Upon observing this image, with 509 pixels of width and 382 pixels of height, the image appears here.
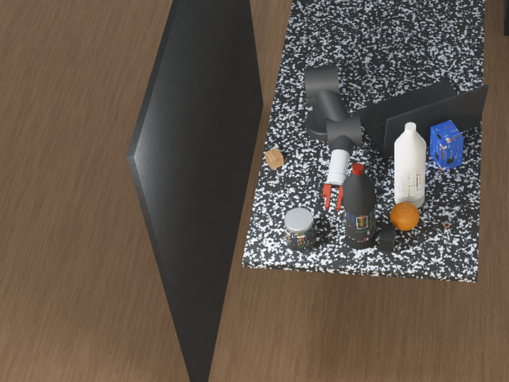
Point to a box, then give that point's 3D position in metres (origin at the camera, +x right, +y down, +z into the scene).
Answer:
(446, 146), at (0.562, -0.132, 3.190)

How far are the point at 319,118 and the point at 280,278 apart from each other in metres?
0.988

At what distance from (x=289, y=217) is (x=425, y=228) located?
402mm

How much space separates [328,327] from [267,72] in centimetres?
138.5

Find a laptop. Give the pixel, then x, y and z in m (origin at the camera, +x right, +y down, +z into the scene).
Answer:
(424, 117), at (0.500, -0.217, 3.209)

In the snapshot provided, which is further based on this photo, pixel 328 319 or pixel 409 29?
pixel 328 319

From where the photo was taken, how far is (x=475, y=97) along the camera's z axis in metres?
3.225

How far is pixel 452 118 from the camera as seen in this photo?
3.279 meters

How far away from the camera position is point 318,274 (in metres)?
4.159

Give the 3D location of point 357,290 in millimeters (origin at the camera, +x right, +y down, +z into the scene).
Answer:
(387, 375, 4094)

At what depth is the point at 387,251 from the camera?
310.3 centimetres

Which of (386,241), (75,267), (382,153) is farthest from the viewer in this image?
(75,267)

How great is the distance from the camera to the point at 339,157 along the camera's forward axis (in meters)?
3.154

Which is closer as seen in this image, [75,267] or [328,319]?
[328,319]

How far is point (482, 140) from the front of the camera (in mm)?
4511

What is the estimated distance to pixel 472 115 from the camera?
130.22 inches

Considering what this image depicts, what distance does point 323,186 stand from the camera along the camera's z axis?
3153mm

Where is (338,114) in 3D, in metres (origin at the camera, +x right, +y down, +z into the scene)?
(0.245, -0.222, 3.185)

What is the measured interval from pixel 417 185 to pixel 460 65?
62.4cm
